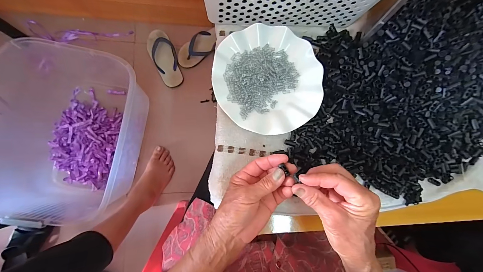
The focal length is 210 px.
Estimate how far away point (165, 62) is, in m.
0.815
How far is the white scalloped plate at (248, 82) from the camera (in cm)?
35.2
